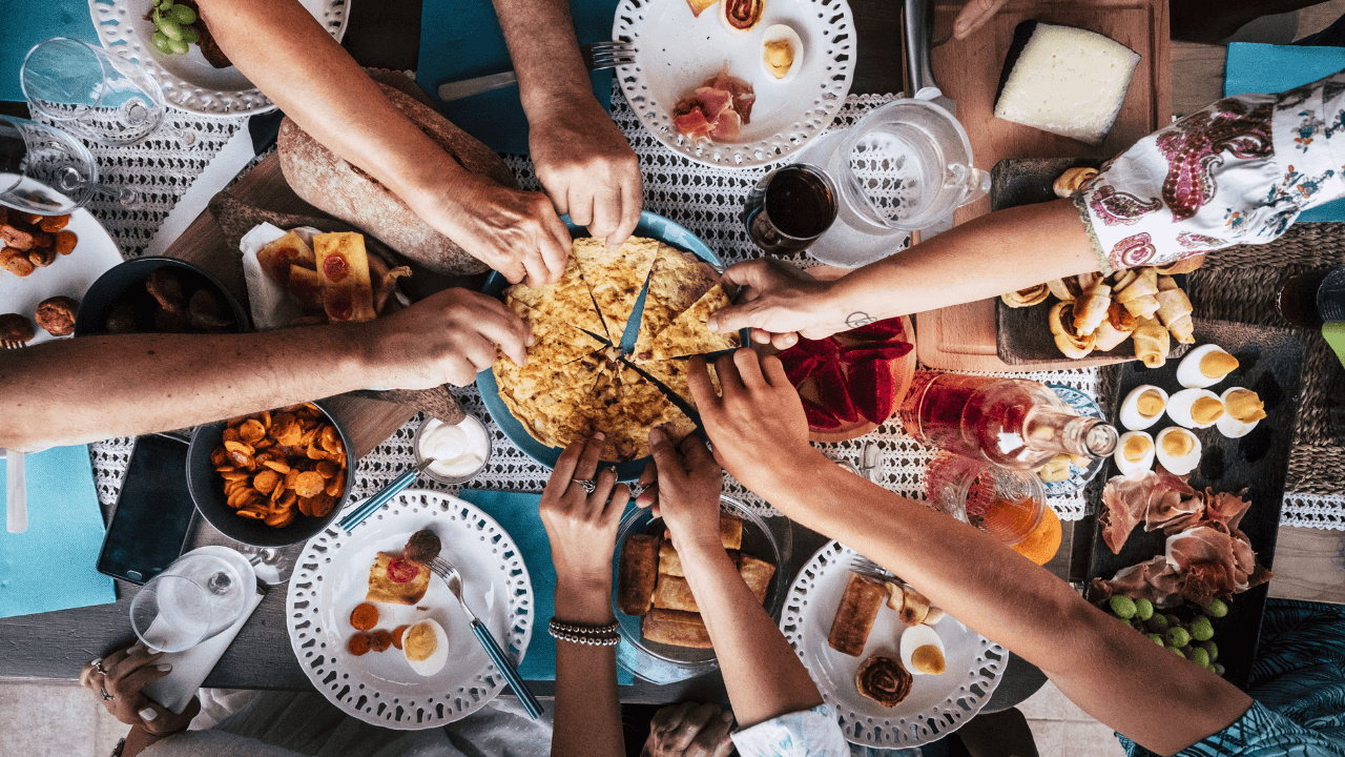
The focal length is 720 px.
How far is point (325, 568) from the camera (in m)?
0.784
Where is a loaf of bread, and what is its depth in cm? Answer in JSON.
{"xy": [377, 197], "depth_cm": 68.9}
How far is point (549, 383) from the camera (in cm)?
75.4
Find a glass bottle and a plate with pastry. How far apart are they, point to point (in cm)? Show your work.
Glass bottle: pixel (999, 421), depth ≈ 74.8 cm
Plate with pastry: pixel (611, 345), depth ≈ 77.1 cm
Offset across the image ≈ 41.5 cm
Depth offset = 77.1 − 74.8 = 2.3 cm
Total distance = √(offset across the image² + depth offset²) = √(41.5² + 2.3²) = 41.6 cm
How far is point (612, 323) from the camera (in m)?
0.767
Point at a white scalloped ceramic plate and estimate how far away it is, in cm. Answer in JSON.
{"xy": [390, 670], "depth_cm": 78.9}
